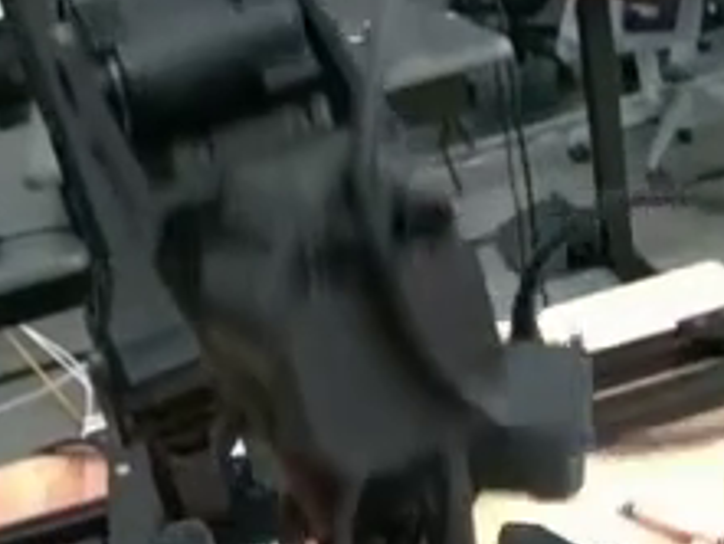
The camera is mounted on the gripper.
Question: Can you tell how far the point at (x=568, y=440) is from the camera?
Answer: About 31.9 cm

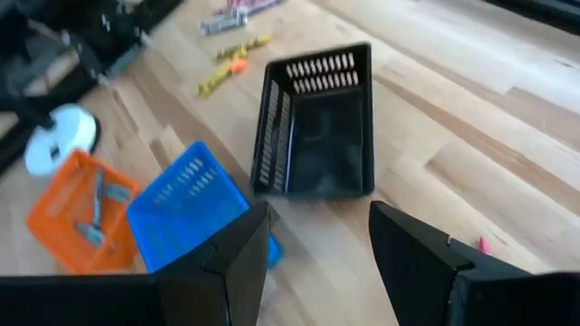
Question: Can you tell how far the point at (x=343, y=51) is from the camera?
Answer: About 29.4 cm

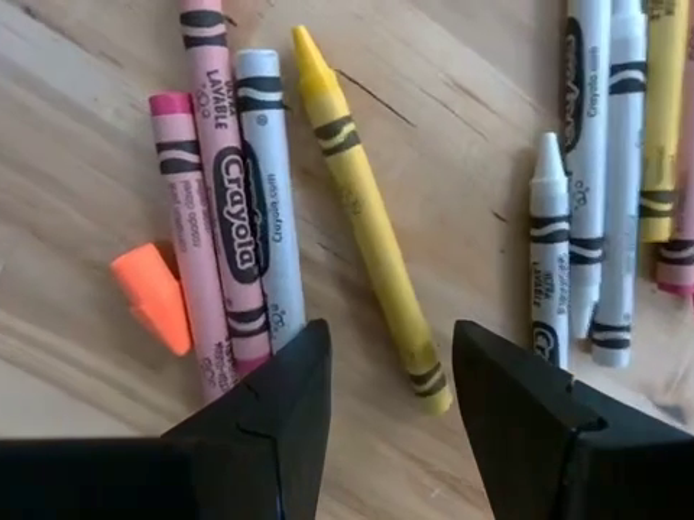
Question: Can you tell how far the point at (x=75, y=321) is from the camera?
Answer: About 11.0 cm

